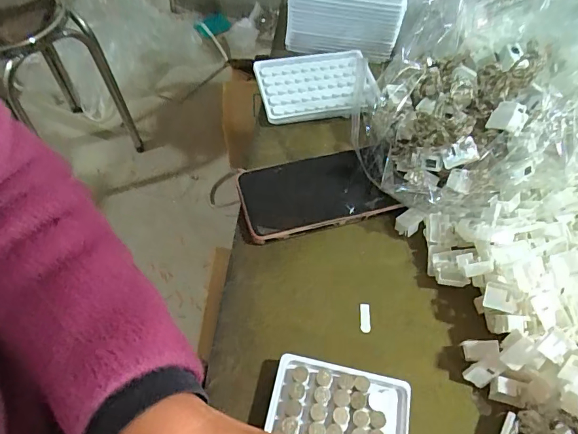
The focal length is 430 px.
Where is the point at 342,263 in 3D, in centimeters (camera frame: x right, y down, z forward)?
(4.6, 4.1, 37.0)

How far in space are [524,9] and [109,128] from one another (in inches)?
48.47

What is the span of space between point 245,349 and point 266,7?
62.39 inches

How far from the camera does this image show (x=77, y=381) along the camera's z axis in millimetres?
203

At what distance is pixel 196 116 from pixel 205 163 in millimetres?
164

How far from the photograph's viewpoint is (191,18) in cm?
162.4

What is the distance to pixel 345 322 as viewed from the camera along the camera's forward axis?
1.125 ft

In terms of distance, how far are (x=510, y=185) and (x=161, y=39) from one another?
56.03 inches

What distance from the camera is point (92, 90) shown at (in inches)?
53.85

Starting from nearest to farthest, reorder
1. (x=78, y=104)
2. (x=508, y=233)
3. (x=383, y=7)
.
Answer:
1. (x=508, y=233)
2. (x=383, y=7)
3. (x=78, y=104)

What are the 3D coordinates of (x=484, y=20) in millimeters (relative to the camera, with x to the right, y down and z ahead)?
(226, -227, 490)

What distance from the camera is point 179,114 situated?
144.6cm

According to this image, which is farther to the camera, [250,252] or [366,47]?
[366,47]

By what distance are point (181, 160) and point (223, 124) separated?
19.8 cm

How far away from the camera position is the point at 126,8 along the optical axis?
144.9 centimetres

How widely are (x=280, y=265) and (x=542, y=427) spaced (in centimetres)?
22.4

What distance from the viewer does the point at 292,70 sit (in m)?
0.494

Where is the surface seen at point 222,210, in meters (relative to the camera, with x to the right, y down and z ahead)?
(-0.201, -0.020, 1.297)

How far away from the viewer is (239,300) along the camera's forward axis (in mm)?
348

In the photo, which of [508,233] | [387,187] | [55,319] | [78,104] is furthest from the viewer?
[78,104]

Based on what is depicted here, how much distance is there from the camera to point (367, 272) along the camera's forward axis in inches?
14.62

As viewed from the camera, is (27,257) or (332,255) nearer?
(27,257)

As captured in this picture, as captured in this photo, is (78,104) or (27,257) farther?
(78,104)
